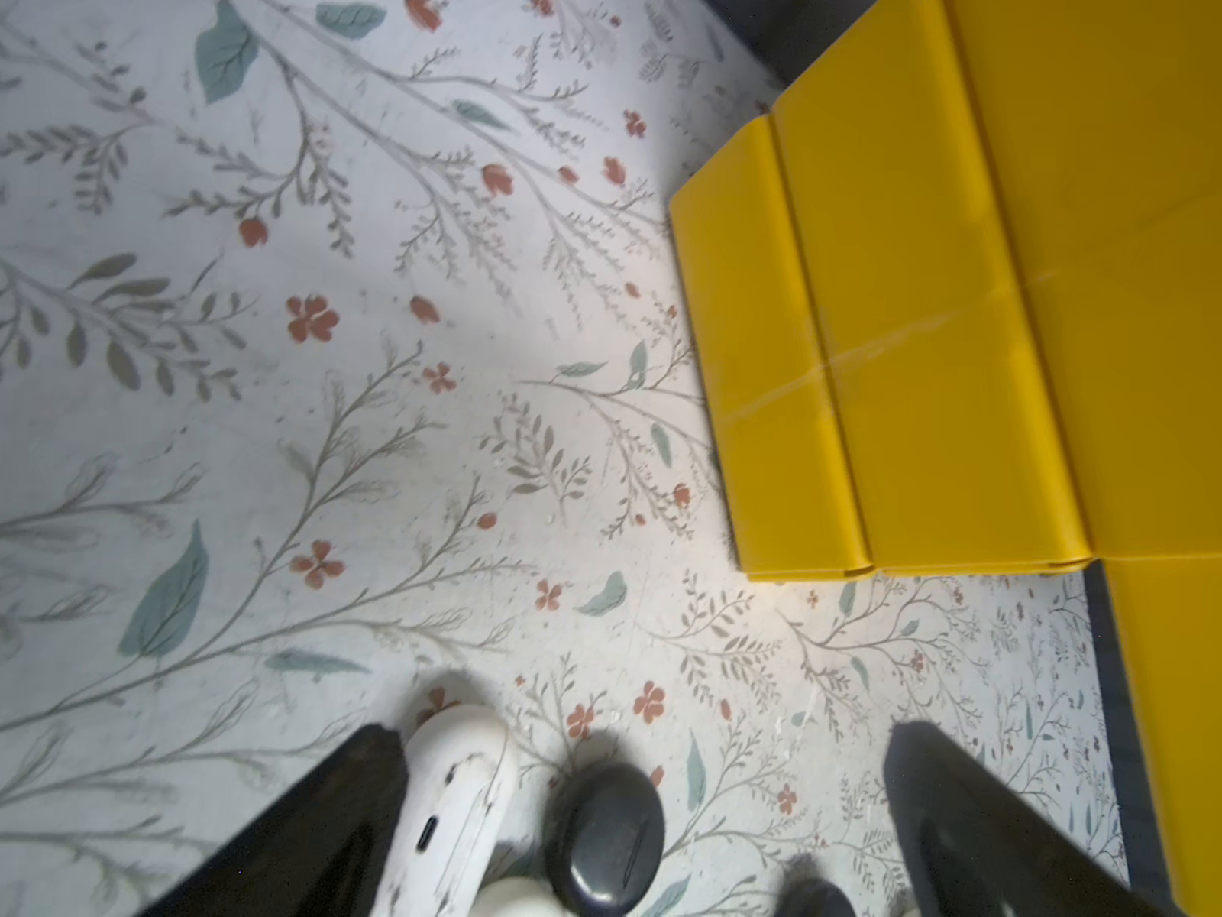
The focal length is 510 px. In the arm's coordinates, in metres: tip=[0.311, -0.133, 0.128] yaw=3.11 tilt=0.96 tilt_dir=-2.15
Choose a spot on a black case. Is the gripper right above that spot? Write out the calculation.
Black case: at (606, 833)
Spot straight below the gripper: (448, 693)
Gap right in the picture ≈ 0.057 m
Gap up in the picture ≈ -0.046 m
Picture right, in the arm's axes = (cos(yaw), sin(yaw)) = (cos(3.11), sin(3.11)) = (-1.000, 0.032)
Picture up, in the arm's axes = (-sin(yaw), cos(yaw)) = (-0.032, -1.000)
Move = gap right × picture right + gap up × picture up = 0.057 × (-1.000, 0.032) + (-0.046) × (-0.032, -1.000) = (-0.056, 0.048) m
New position = tip + move = (0.311, -0.133) + (-0.056, 0.048) = (0.255, -0.085) m
Length of the move = √((-0.056)² + 0.048²) = 0.074 m
Lined up (within 0.02 m)? 0.074 ≥ 0.02, so no
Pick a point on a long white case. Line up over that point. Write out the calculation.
Long white case: at (454, 802)
Spot straight below the gripper: (448, 693)
Gap right in the picture ≈ -0.002 m
Gap up in the picture ≈ -0.027 m
Picture right, in the arm's axes = (cos(yaw), sin(yaw)) = (cos(3.11), sin(3.11)) = (-1.000, 0.032)
Picture up, in the arm's axes = (-sin(yaw), cos(yaw)) = (-0.032, -1.000)
Move = gap right × picture right + gap up × picture up = -0.002 × (-1.000, 0.032) + (-0.027) × (-0.032, -1.000) = (0.003, 0.027) m
New position = tip + move = (0.311, -0.133) + (0.003, 0.027) = (0.314, -0.106) m
Length of the move = √(0.003² + 0.027²) = 0.027 m
Lined up before the move (within 0.02 m)? 0.027 ≥ 0.02, so no
